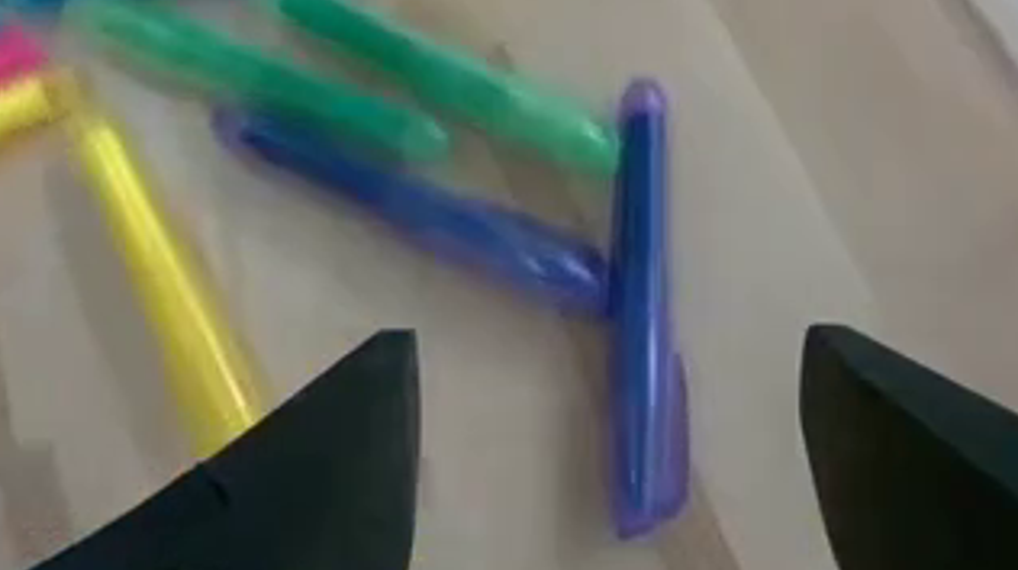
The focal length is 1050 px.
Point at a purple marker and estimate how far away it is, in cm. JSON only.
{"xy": [649, 388], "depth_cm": 18.7}
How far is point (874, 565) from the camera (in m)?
0.093
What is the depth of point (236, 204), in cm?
21.2
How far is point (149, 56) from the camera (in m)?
0.227
